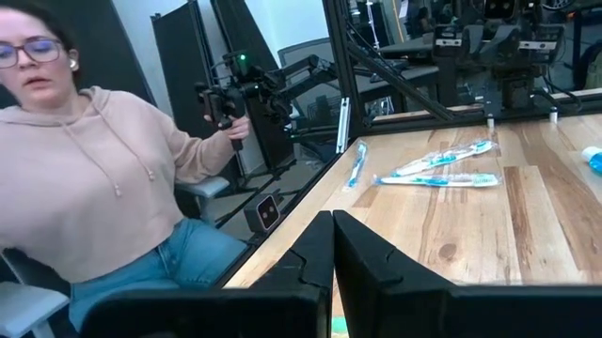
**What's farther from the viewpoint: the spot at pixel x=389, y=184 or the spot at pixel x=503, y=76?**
In this photo, of the spot at pixel x=389, y=184 and the spot at pixel x=503, y=76, the more distant one is the spot at pixel x=503, y=76.

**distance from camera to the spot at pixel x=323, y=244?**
The spot at pixel x=323, y=244 appears at a camera distance of 76 mm.

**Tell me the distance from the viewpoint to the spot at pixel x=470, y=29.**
The distance between the lens and the spot at pixel x=470, y=29 is 497 mm.

